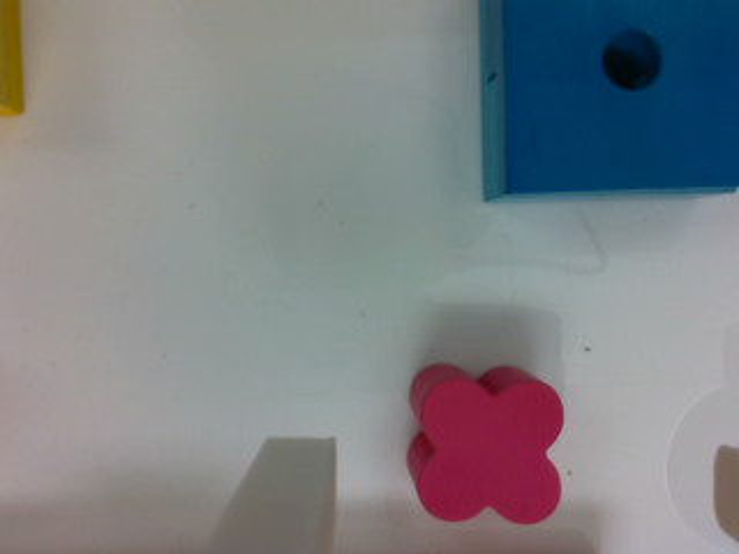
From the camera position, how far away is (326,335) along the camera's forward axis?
0.216 metres

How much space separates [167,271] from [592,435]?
14.0cm

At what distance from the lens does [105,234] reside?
21.2 cm

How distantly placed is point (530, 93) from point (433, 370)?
0.083 metres

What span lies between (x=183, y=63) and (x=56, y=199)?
0.181 feet

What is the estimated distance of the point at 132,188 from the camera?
212 mm

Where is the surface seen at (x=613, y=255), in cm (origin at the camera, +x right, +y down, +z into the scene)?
(7.5, -0.6, 22.1)

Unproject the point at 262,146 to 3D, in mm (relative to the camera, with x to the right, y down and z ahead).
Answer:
(-33, -39, 214)

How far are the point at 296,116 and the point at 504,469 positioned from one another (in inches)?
4.68

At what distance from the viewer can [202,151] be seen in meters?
0.213

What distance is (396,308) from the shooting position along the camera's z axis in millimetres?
217

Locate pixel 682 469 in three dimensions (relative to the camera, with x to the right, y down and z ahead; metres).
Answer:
(0.097, 0.061, 0.223)

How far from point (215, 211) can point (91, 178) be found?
0.037 m

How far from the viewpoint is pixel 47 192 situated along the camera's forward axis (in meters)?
0.211

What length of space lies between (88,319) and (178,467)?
5.2 centimetres

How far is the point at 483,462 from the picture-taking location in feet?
0.638

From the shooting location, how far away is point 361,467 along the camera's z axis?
217 millimetres

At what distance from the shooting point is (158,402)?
8.39 inches
